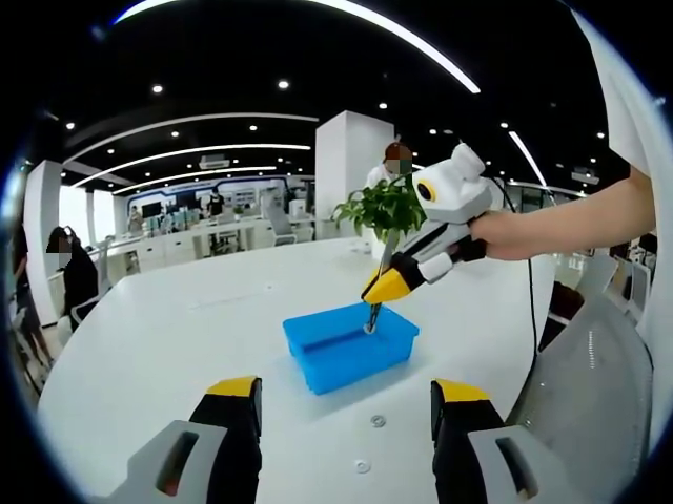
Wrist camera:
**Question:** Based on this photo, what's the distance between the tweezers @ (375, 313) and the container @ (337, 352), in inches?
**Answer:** 4.7 in

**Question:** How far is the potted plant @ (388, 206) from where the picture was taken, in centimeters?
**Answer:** 68.2 cm

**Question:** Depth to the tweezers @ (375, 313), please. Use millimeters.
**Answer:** 249 mm

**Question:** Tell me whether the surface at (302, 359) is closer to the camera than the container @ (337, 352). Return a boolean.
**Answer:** true

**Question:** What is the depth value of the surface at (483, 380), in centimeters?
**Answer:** 24.8 cm

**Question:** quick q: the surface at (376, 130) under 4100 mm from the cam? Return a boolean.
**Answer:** true

